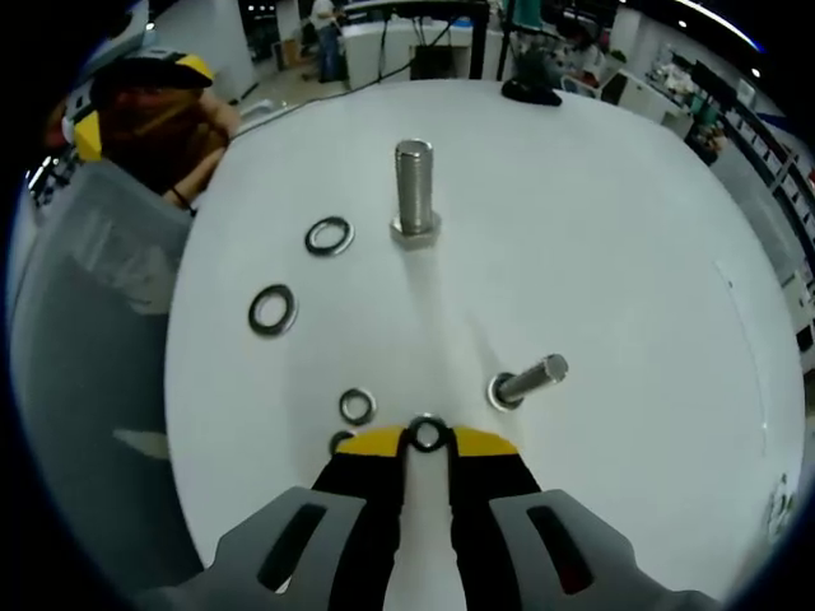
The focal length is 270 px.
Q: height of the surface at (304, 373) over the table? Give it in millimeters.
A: 0
